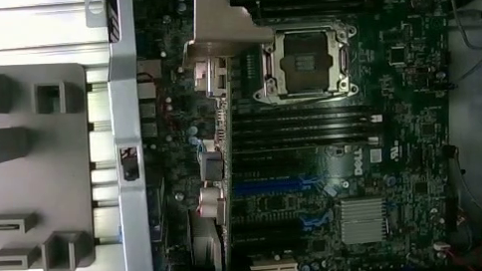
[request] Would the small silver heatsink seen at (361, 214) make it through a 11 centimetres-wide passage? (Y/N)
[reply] Y
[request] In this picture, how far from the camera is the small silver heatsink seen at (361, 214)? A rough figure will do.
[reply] approx. 39 centimetres
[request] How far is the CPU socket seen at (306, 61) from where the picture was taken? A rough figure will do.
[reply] approx. 37 centimetres
